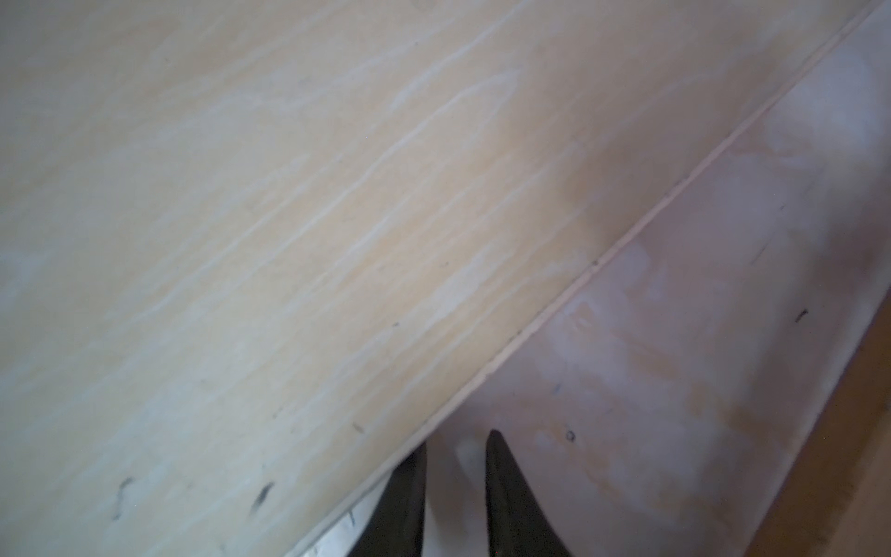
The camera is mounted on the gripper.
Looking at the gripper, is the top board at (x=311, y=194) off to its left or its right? left
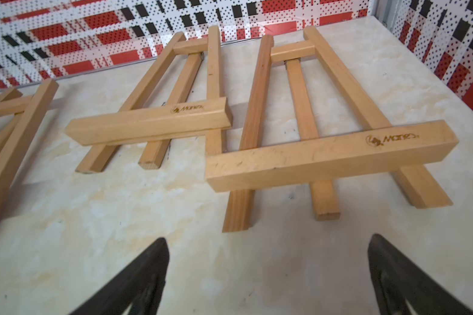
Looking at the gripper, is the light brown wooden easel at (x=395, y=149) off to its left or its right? right
